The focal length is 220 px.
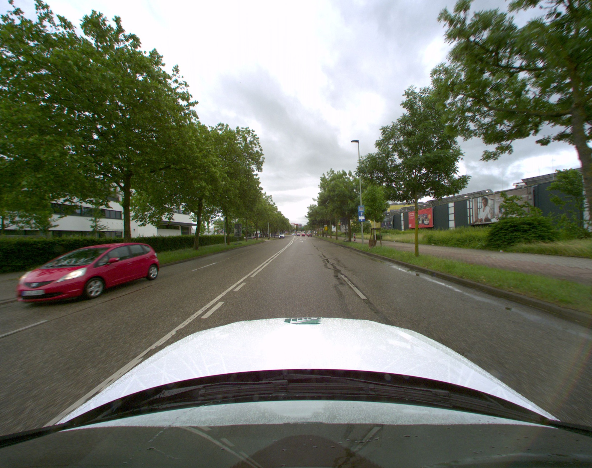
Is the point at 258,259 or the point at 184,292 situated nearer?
the point at 184,292

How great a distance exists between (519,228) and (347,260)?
9.67 m

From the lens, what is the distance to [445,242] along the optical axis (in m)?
17.8

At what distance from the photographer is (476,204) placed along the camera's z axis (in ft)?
90.1

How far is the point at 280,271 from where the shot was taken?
29.7 ft

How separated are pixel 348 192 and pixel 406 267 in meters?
16.3

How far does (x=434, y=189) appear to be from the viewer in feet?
36.9

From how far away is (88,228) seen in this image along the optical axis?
105ft

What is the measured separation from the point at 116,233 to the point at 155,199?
24554mm

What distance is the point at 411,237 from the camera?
78.9ft

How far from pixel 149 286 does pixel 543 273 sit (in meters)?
11.5

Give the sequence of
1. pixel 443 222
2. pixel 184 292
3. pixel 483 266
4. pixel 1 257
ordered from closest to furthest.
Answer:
pixel 184 292
pixel 483 266
pixel 1 257
pixel 443 222

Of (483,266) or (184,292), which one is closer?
(184,292)

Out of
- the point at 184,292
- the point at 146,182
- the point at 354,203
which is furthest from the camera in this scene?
the point at 354,203

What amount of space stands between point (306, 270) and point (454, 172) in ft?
26.9

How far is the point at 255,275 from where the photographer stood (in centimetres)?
841

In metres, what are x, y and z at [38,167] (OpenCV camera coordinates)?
(-11.81, -3.02, 10.46)

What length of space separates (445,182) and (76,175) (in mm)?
16924

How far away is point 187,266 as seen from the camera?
12.5 metres

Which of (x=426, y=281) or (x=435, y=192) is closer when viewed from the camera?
(x=426, y=281)

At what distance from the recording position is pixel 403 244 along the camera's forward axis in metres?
20.7

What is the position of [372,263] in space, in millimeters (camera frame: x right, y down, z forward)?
(3683, 1424, 10761)

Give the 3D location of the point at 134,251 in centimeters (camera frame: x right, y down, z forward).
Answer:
(-611, 65, 859)
